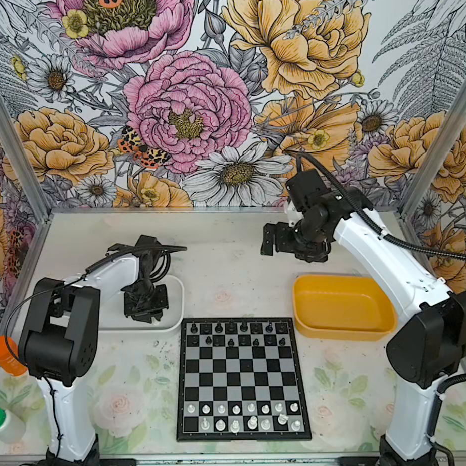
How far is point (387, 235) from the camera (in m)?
0.560
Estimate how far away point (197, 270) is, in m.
1.097
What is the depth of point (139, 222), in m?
1.228
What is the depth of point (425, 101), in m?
1.010
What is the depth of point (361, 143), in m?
1.105
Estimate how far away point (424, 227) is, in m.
1.206
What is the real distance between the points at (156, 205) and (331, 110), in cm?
61.6
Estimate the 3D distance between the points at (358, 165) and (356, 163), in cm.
1.0
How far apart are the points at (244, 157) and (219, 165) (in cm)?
8.1
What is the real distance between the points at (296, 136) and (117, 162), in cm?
53.4
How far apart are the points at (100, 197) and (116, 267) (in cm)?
66.5
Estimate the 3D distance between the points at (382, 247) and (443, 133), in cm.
70.6
